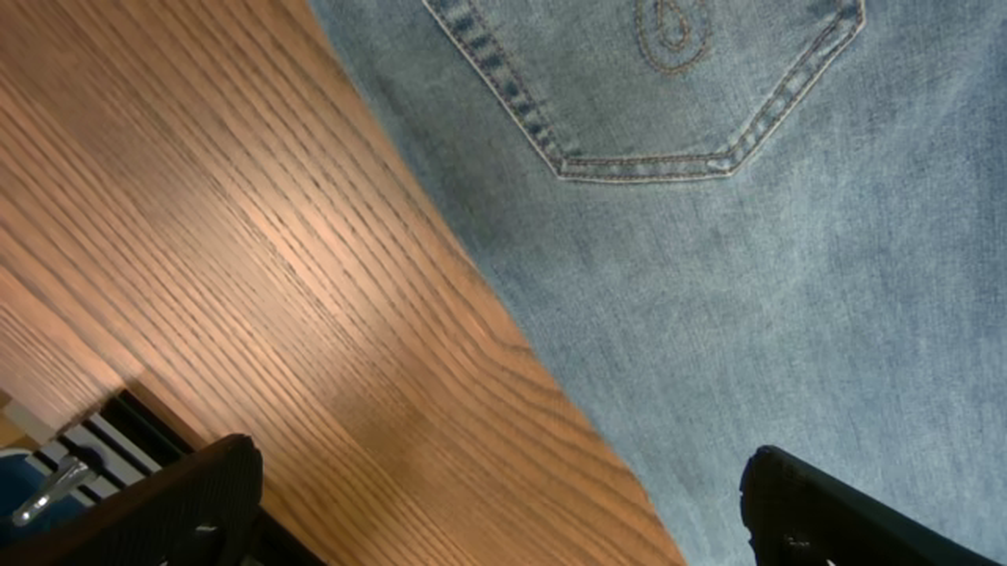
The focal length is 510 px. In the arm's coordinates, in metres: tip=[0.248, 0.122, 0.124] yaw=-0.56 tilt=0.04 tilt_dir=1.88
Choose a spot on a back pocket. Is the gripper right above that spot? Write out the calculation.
Back pocket: pixel (649, 87)
Going straight down, the gripper lands at: (513, 231)
Error right in the picture ≈ 0.049 m
Error up in the picture ≈ 0.059 m
Picture right, in the arm's axes = (cos(yaw), sin(yaw)) = (cos(-0.56), sin(-0.56)) = (0.847, -0.531)
Picture up, in the arm's axes = (-sin(yaw), cos(yaw)) = (0.531, 0.847)
Move = error right × picture right + error up × picture up = 0.049 × (0.847, -0.531) + 0.059 × (0.531, 0.847) = (0.073, 0.024) m
New position = tip + move = (0.248, 0.122) + (0.073, 0.024) = (0.321, 0.146) m
Distance to move = √(0.073² + 0.024²) = 0.077 m
Lined up (within 0.02 m)? 0.077 ≥ 0.02, so no
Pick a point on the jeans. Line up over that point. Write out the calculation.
Jeans: pixel (711, 167)
Going straight down, the gripper lands at: (513, 231)
Error right in the picture ≈ 0.078 m
Error up in the picture ≈ 0.030 m
Picture right, in the arm's axes = (cos(yaw), sin(yaw)) = (cos(-0.56), sin(-0.56)) = (0.847, -0.531)
Picture up, in the arm's axes = (-sin(yaw), cos(yaw)) = (0.531, 0.847)
Move = error right × picture right + error up × picture up = 0.078 × (0.847, -0.531) + 0.030 × (0.531, 0.847) = (0.082, -0.016) m
New position = tip + move = (0.248, 0.122) + (0.082, -0.016) = (0.330, 0.106) m
Distance to move = √(0.082² + (-0.016)²) = 0.084 m
Lined up before the move (within 0.02 m)? 0.084 ≥ 0.02, so no
